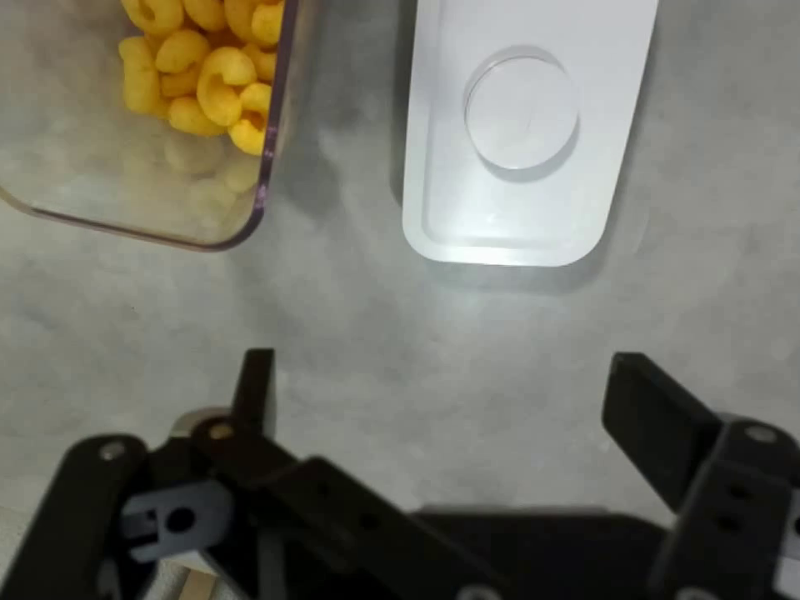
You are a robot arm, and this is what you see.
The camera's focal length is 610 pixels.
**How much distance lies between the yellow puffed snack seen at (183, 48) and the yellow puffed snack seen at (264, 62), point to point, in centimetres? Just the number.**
4.1

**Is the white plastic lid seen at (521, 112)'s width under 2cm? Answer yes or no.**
No

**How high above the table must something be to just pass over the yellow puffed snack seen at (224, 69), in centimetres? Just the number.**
4.4

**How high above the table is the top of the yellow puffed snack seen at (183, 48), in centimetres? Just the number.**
3.4

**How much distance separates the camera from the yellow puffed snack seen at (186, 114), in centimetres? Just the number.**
31.1

